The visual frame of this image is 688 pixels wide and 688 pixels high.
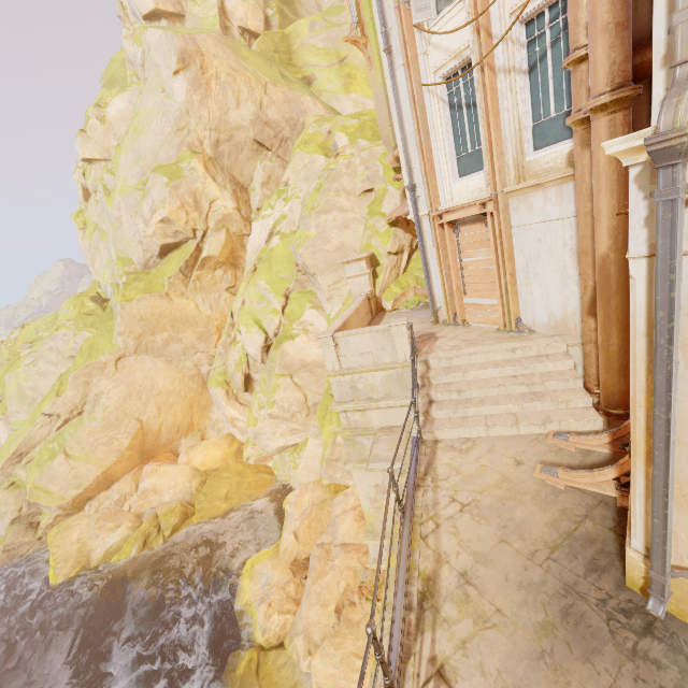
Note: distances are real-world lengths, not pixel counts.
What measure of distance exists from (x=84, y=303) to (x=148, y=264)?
4811 mm

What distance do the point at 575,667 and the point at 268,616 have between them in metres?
12.1

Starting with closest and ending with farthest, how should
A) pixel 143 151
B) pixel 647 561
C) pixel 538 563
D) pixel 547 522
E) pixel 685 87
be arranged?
pixel 685 87 < pixel 647 561 < pixel 538 563 < pixel 547 522 < pixel 143 151

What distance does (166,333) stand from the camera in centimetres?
2020

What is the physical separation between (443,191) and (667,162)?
27.8 ft

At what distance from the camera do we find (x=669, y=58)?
245 cm

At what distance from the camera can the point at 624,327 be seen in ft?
20.3

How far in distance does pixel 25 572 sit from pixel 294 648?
62.4ft

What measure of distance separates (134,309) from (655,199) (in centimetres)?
2150

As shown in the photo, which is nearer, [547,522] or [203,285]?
[547,522]

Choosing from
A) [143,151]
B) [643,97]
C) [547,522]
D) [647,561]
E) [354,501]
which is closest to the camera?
[647,561]

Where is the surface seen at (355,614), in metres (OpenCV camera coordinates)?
(0.37, 8.93, 11.37)

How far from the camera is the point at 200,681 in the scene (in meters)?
12.3

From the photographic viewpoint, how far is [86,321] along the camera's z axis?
20344mm

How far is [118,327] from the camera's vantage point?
1911 cm

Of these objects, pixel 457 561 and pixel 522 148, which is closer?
pixel 457 561

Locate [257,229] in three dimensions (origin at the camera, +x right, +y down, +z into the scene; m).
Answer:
(-4.97, -6.57, 19.75)

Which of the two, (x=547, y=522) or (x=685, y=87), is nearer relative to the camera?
(x=685, y=87)

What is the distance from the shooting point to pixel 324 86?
71.8 feet

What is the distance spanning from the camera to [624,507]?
4922 mm

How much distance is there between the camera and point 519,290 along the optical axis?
29.7ft

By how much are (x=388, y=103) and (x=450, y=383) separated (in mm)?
12737

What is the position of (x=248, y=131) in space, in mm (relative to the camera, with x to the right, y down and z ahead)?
(-5147, -11485, 18609)
